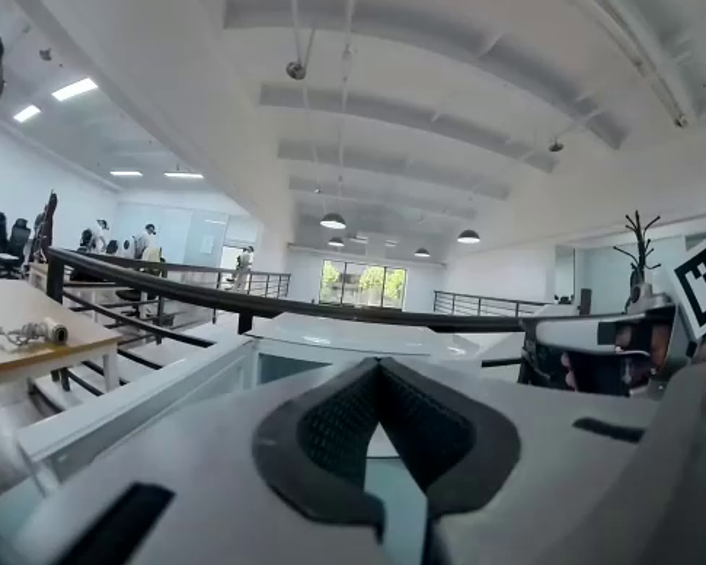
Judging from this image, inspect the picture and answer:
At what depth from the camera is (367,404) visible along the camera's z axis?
0.100 metres

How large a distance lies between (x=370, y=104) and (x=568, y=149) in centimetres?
345.7

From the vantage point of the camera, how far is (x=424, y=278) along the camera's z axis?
5609mm

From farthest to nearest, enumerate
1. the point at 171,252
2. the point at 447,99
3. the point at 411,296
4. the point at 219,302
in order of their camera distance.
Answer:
the point at 411,296 → the point at 171,252 → the point at 447,99 → the point at 219,302

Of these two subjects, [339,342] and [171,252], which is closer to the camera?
[339,342]

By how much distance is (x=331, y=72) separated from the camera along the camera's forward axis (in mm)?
2053

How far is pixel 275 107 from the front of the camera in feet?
8.422

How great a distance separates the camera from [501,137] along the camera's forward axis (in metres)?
2.690

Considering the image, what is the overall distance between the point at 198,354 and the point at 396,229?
19.152 ft

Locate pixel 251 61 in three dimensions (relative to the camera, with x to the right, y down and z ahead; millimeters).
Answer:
(-1357, -2670, 1821)

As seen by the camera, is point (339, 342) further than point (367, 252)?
No

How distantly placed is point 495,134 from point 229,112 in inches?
157.53

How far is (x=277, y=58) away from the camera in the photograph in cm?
181.4

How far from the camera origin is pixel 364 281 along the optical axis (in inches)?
216.86

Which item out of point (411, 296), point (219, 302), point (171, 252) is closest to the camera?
point (219, 302)

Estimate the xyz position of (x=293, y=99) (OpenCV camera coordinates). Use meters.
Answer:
(-0.938, -2.631, 2.534)

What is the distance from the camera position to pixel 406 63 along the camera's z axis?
5.837ft

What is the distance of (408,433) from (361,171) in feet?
15.319

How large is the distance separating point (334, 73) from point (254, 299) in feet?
9.844

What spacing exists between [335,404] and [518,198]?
5610 millimetres

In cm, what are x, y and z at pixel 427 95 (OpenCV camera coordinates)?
(98.0, -253.5, 224.7)

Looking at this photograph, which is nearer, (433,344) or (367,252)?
(433,344)

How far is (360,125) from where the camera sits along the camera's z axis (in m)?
3.022
